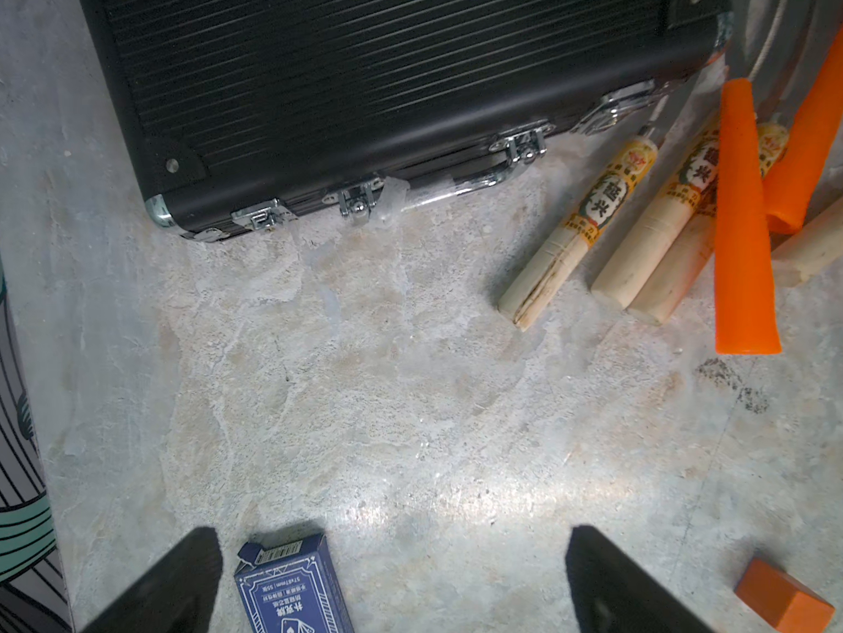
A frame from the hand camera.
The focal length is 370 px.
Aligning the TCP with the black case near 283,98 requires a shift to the left.
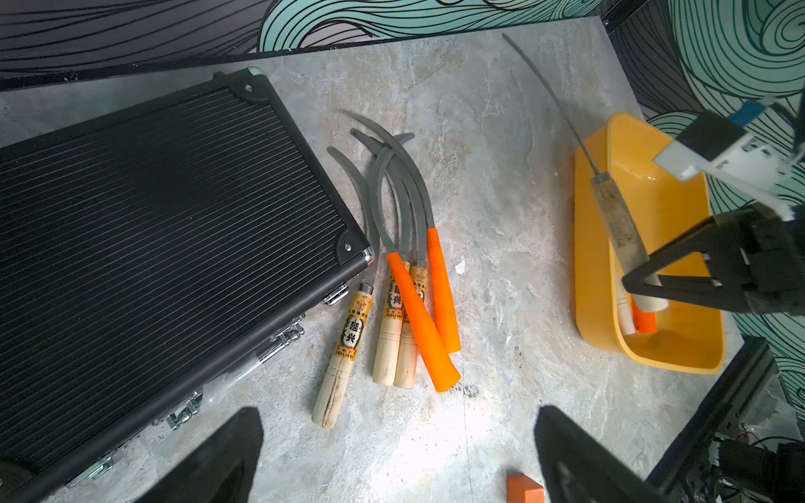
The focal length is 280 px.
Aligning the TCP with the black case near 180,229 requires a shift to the left.
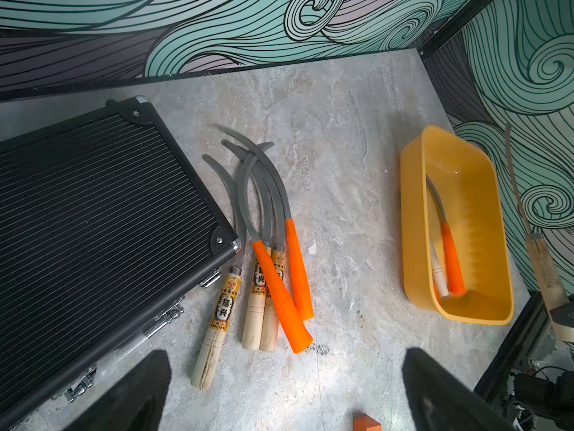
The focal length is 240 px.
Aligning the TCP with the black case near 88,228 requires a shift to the left.
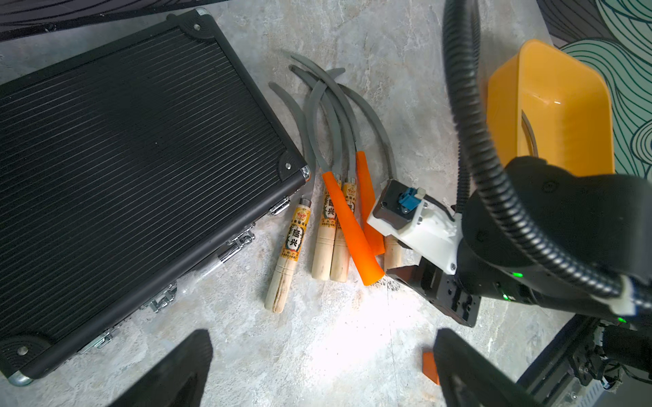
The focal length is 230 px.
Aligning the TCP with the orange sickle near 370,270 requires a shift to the right.
